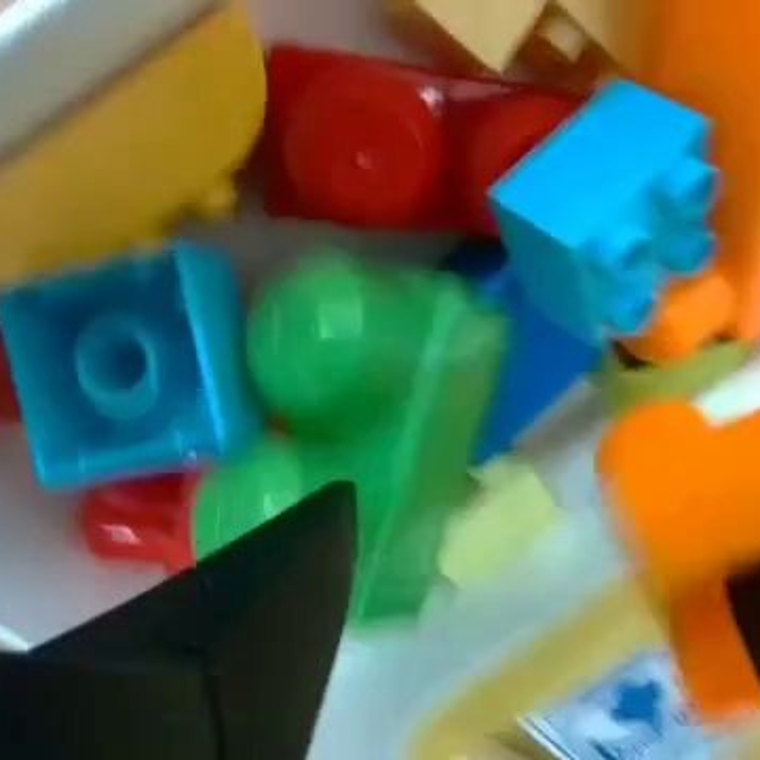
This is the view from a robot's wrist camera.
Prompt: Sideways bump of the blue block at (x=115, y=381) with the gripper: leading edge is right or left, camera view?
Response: left

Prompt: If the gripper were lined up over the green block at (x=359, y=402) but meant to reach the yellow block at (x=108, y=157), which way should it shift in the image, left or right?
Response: left

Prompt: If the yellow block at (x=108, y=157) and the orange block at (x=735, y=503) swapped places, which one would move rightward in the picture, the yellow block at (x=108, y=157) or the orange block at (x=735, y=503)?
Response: the yellow block

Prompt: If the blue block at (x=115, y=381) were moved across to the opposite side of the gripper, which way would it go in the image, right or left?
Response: right

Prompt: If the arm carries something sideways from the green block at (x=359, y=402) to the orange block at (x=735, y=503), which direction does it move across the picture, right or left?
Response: right

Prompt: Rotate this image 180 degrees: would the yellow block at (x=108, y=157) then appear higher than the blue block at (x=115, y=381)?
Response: no

